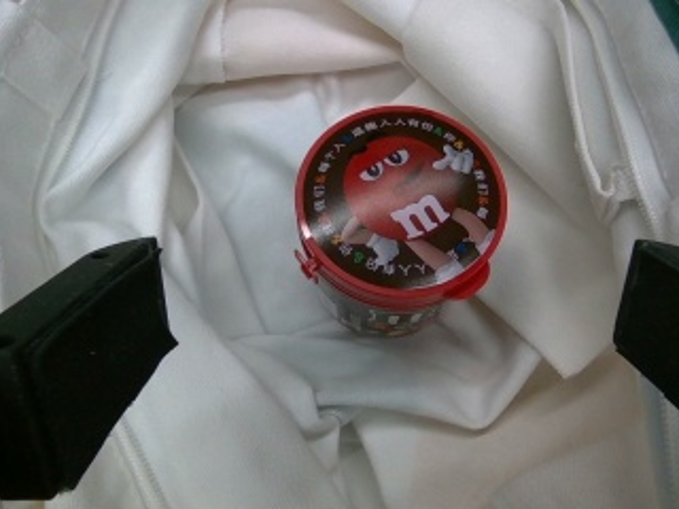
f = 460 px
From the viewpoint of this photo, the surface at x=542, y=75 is 7.5 in away.
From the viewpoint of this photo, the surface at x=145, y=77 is 7.5 in away.
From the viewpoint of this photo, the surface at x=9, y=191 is 6.2 in away.
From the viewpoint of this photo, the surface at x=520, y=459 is 7.0 in away.
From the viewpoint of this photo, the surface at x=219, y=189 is 9.2 in away.
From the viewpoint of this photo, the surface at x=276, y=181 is 9.1 in away.
